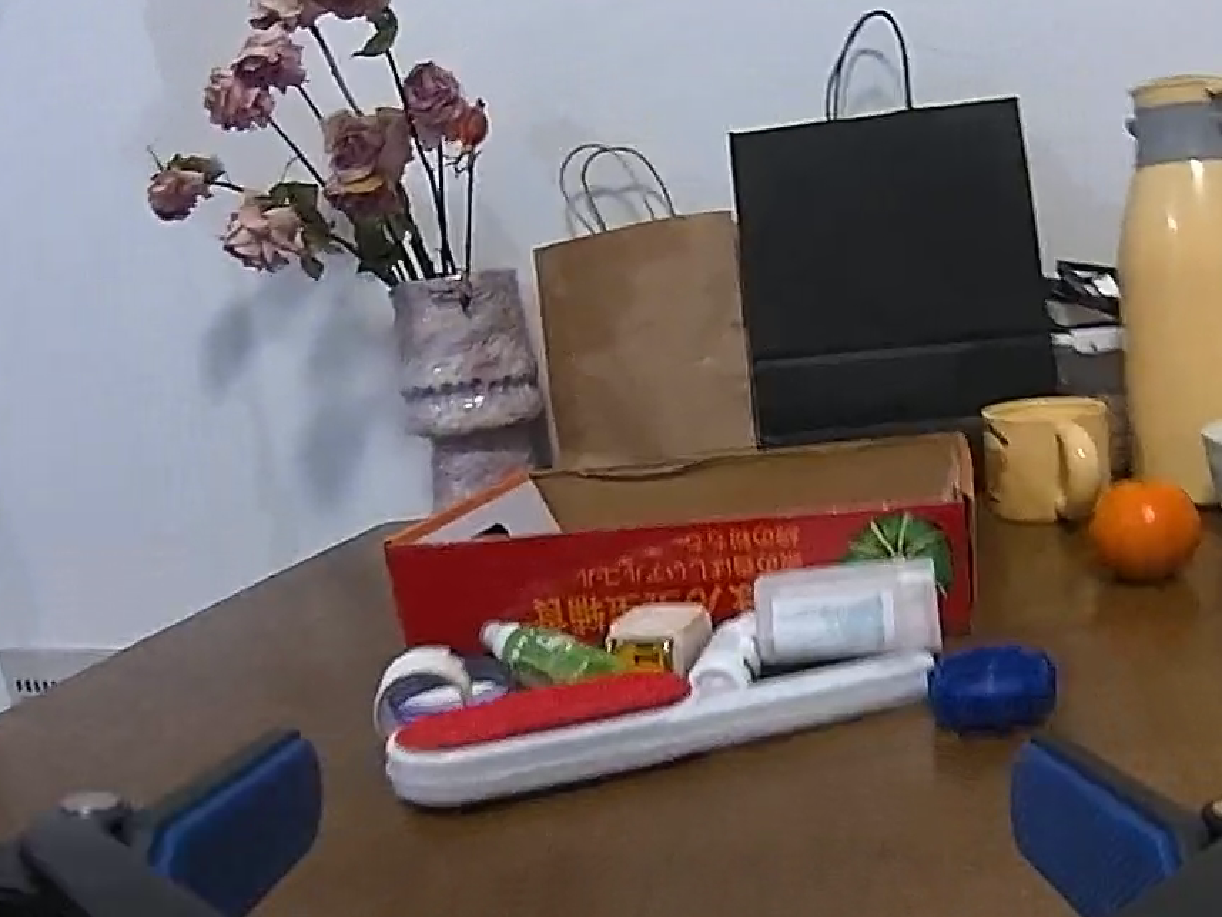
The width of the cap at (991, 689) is 5.5 cm.
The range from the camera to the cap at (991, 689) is 40.6 cm.
